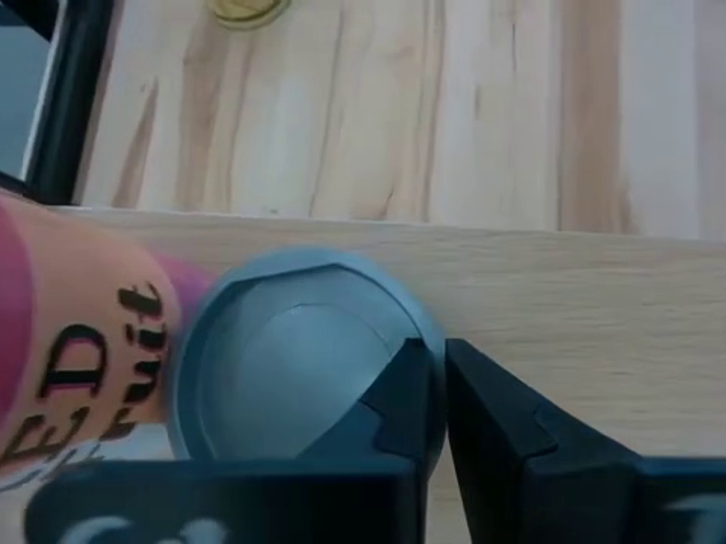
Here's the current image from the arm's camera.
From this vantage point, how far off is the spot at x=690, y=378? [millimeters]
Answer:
123
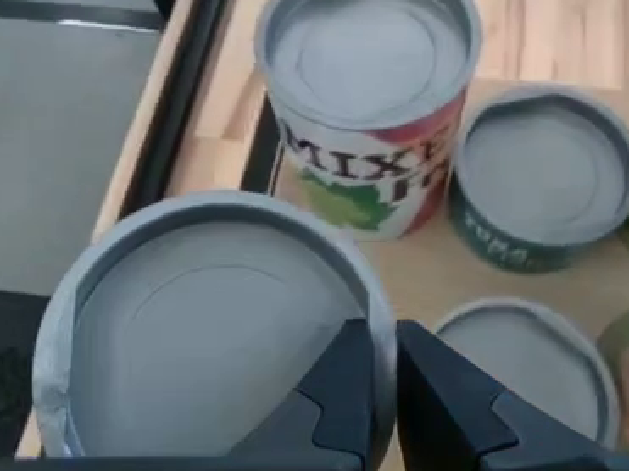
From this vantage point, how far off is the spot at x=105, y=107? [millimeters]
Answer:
1415
